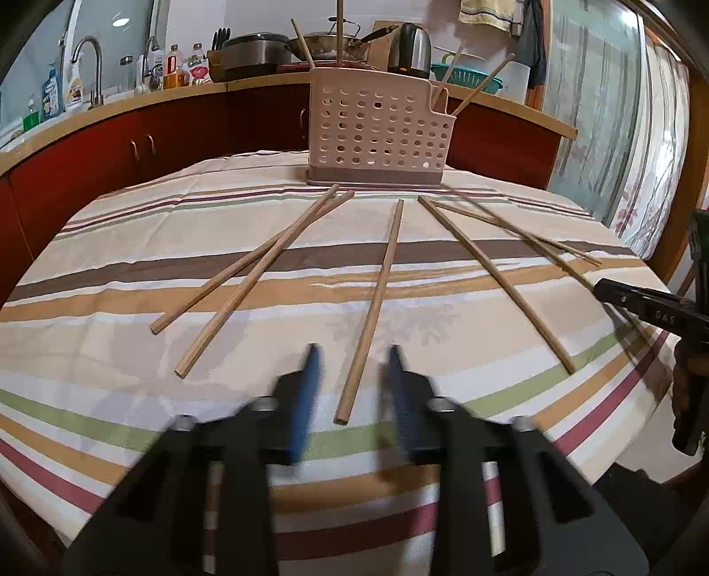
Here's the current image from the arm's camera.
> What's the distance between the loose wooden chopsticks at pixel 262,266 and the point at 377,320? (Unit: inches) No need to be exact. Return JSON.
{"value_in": 3}
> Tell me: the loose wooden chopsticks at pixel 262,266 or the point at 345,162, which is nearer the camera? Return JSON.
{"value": "loose wooden chopsticks at pixel 262,266"}
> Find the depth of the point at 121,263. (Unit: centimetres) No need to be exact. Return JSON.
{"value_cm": 17}
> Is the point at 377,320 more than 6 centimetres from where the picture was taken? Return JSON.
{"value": true}
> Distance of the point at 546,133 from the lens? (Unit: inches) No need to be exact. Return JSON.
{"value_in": 21}
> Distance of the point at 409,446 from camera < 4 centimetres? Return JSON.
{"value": false}
